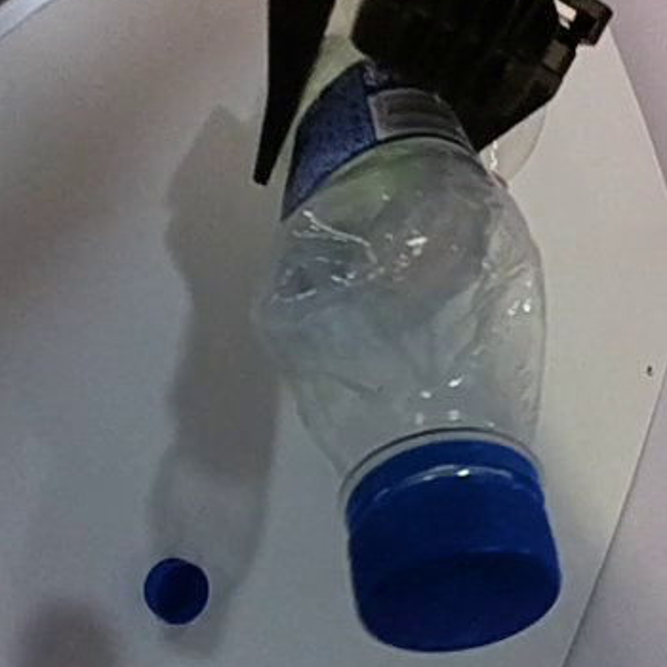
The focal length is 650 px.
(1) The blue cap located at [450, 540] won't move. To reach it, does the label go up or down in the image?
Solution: down
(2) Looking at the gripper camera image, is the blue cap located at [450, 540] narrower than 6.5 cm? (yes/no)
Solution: Yes
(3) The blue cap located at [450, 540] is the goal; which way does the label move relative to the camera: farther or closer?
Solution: closer
